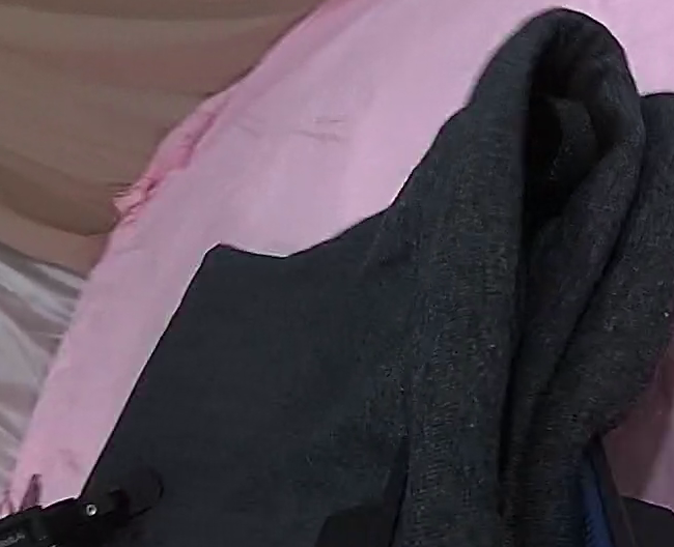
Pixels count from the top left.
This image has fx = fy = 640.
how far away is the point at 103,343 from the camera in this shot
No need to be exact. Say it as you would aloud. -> seventy-six centimetres
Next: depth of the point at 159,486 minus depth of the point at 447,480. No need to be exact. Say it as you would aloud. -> nineteen centimetres
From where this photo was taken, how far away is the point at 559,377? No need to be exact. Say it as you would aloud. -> eleven centimetres
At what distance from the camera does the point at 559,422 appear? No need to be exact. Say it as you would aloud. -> eleven centimetres
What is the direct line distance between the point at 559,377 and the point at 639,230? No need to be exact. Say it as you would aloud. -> four centimetres
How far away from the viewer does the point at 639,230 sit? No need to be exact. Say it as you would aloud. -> twelve centimetres
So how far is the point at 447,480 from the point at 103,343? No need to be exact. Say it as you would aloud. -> seventy-four centimetres
